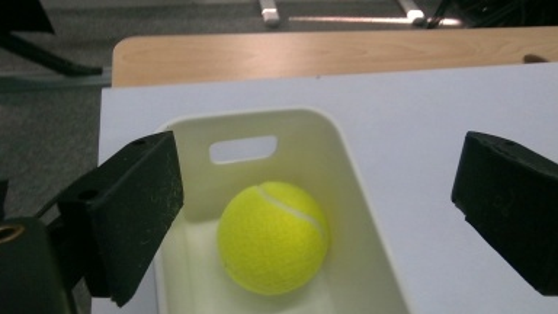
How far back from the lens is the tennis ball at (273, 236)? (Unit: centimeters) I'd say 17.3 cm.
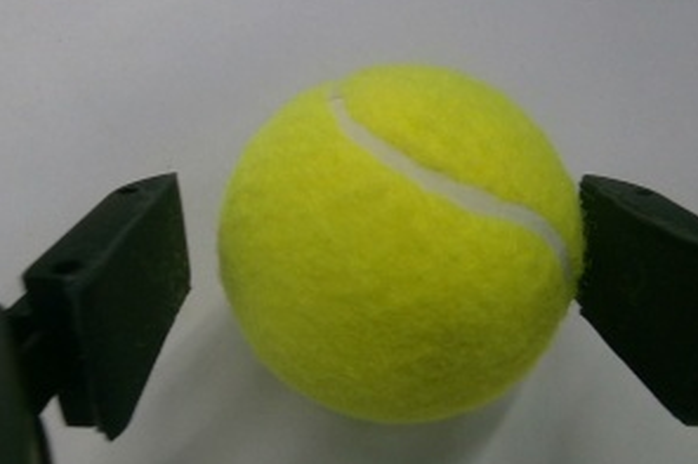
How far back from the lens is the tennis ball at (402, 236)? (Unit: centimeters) I'd say 6.7 cm.
